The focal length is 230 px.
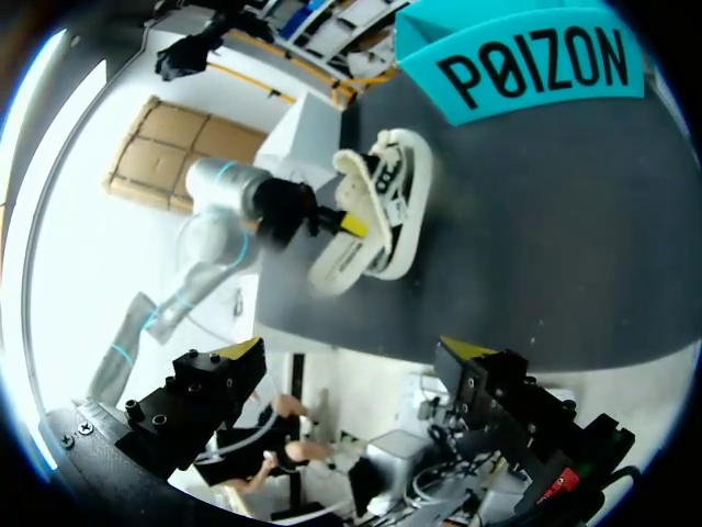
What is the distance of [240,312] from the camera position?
1360 millimetres

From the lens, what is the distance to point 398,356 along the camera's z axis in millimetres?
317

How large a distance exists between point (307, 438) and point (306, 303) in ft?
5.492

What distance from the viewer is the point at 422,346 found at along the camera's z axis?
0.956 ft

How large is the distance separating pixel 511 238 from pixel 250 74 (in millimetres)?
2425

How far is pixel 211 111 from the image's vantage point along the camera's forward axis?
1.348 metres

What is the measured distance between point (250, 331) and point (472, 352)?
4.332 feet

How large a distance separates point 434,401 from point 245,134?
6.743 feet

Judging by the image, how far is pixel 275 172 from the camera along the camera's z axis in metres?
0.547

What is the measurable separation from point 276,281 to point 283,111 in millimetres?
1878

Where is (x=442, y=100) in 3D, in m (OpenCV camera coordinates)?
(0.136, -0.241, 0.272)

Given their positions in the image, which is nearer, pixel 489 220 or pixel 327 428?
pixel 489 220

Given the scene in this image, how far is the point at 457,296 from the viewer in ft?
0.893

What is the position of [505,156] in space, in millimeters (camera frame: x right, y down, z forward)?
(213, -144, 249)

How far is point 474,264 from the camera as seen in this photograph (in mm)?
264

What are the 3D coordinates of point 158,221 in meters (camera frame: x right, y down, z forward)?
(-1.301, -0.259, 1.142)

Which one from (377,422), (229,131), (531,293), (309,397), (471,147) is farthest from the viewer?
(309,397)

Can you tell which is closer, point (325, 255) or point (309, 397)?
point (325, 255)

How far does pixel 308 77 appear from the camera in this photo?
1752 millimetres

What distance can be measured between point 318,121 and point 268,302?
577 millimetres

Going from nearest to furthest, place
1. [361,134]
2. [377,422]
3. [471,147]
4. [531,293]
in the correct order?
[531,293]
[471,147]
[361,134]
[377,422]

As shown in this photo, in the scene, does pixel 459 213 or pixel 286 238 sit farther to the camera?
pixel 286 238

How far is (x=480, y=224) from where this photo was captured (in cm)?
26.7
